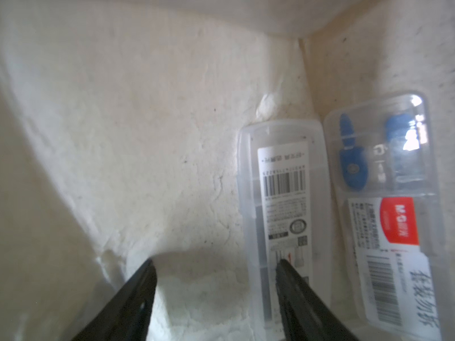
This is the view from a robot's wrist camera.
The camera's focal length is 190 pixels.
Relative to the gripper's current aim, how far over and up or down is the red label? 8.3 centimetres to the right; 3.0 centimetres up
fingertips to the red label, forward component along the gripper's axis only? Roughly 0.7 centimetres
